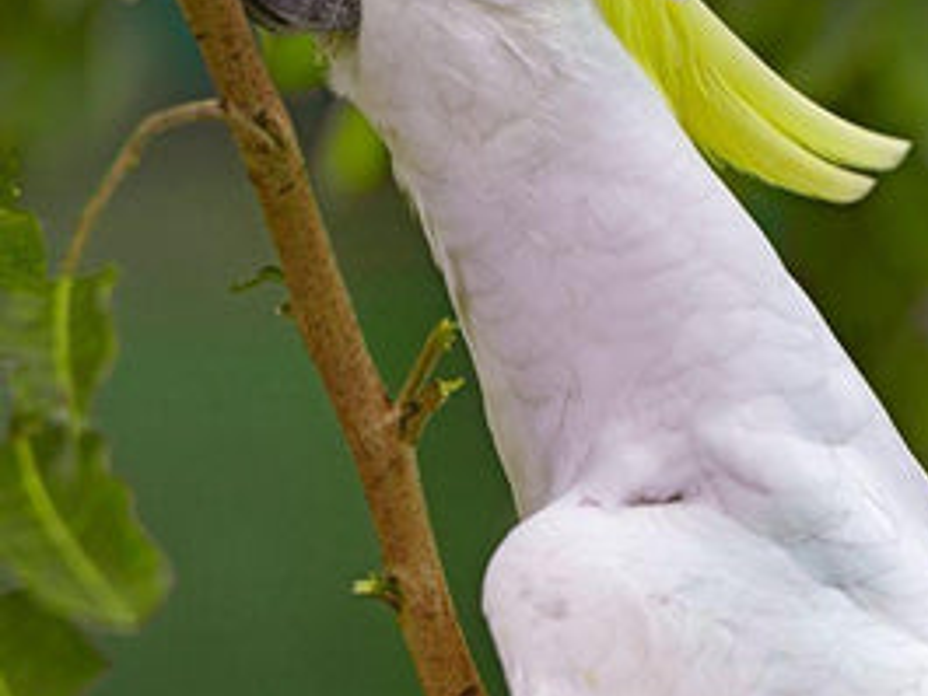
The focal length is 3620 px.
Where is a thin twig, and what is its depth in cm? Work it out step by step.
Pixel: (131, 166)
Edge pixels: (64, 274), (190, 103)
Size in pixels = √((190 - 64)² + (274 - 103)²) = 212 px
Real size ≈ 4.0 cm
Depth = focal length · real size / size in pixels = 3620 · 4.0 / 212 = 68.3 cm
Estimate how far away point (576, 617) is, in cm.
69.1
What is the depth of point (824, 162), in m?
0.762
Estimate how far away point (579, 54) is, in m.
0.750
